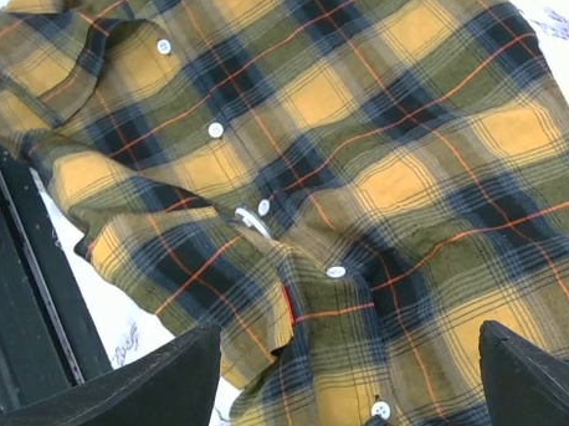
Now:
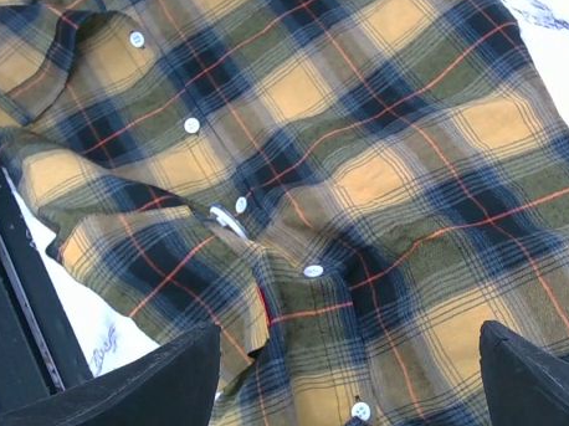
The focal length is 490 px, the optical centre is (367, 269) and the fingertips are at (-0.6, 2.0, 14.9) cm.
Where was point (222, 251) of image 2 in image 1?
[248, 250]
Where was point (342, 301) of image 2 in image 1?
[364, 301]
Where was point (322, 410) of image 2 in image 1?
[342, 409]
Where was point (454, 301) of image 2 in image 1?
[474, 302]
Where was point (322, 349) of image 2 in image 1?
[343, 349]
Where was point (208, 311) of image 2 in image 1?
[232, 309]
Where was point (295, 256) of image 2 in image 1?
[317, 257]
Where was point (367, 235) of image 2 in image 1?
[389, 237]
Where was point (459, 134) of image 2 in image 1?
[479, 141]
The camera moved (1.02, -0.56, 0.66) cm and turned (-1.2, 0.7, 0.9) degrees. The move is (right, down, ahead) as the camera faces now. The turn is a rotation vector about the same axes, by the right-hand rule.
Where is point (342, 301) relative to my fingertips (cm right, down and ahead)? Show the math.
Match in image 1: (364, 301)
Lens distortion: small, but the shift is too small to rely on once the turn is undone
Depth by eye ≈ 31.0 cm
Right of the camera = (x - centre x) · depth / focal length = (342 - 367) · 31.0 / 490 = -1.6 cm
Down from the camera = (y - centre y) · depth / focal length = (301 - 269) · 31.0 / 490 = 2.0 cm
Offset = (right, down, depth) - fingertips = (-1.6, 2.0, 31.0) - (-0.6, 2.0, 14.9) = (-1.0, 0.0, 16.1) cm
Between the fingers? no
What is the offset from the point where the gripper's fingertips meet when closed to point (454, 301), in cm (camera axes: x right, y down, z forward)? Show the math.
Match in image 1: (474, 302)
Lens distortion: small, but the shift is too small to rely on once the turn is undone
Depth by eye ≈ 28.4 cm
Right of the camera = (x - centre x) · depth / focal length = (454 - 367) · 28.4 / 490 = 5.0 cm
Down from the camera = (y - centre y) · depth / focal length = (301 - 269) · 28.4 / 490 = 1.9 cm
Offset = (right, down, depth) - fingertips = (5.0, 1.9, 28.4) - (-0.6, 2.0, 14.9) = (5.6, -0.1, 13.5) cm
Between the fingers? no
